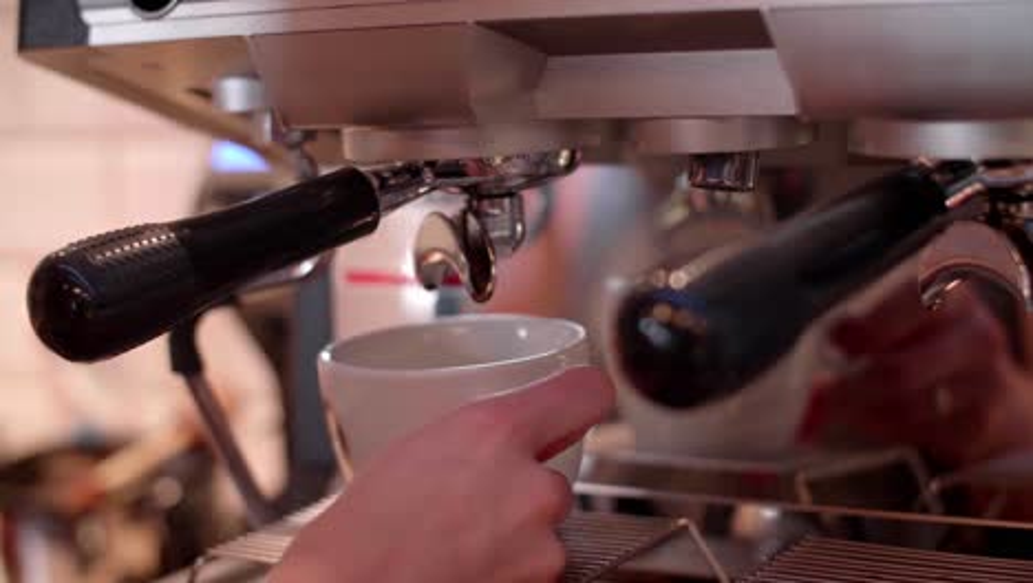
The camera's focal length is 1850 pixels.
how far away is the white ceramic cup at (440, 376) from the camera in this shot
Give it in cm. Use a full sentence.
In camera coordinates, the white ceramic cup at (440, 376) has a depth of 64.5 centimetres.

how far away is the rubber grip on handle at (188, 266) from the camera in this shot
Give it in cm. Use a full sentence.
In camera coordinates, the rubber grip on handle at (188, 266) has a depth of 56.4 centimetres.

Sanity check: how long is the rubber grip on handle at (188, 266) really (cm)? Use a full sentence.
The estimate for the length of the rubber grip on handle at (188, 266) is 11.1 centimetres.

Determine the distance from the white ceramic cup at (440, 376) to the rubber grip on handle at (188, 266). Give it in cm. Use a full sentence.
Measured point to point, the white ceramic cup at (440, 376) and the rubber grip on handle at (188, 266) are 11.5 centimetres apart.

